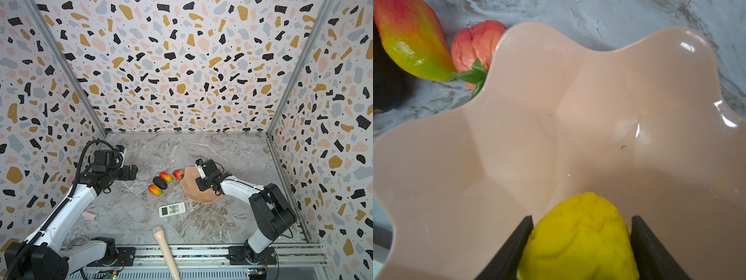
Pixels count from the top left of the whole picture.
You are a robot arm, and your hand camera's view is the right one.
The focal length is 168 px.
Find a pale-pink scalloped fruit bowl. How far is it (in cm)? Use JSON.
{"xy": [580, 111], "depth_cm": 12.9}
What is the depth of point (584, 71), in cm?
11.5
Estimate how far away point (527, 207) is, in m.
0.133
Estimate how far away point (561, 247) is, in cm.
7.1
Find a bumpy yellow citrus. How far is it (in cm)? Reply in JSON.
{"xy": [580, 237], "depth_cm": 7.3}
